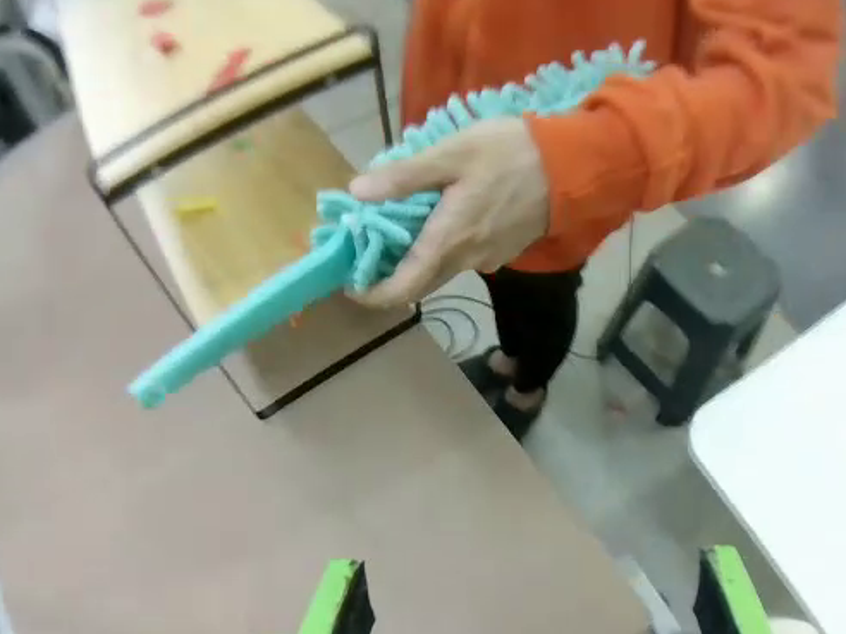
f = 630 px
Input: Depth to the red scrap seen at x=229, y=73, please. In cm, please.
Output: 38
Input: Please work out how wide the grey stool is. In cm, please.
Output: 26
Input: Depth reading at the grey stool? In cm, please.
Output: 123
